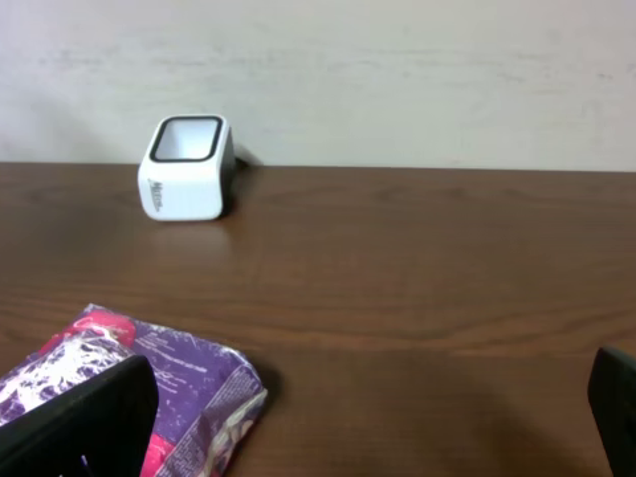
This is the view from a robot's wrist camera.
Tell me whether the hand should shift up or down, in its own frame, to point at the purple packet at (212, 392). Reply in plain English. To aim directly at the purple packet at (212, 392), the end effector must shift, in its own frame, down.
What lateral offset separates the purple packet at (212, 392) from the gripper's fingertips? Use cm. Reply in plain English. I need to move sideways to line up with the purple packet at (212, 392), and the move is 7.9 centimeters to the left.
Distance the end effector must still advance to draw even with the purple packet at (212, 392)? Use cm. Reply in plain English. The remaining forward travel before the fingers are even with the purple packet at (212, 392) is 9.4 centimeters.
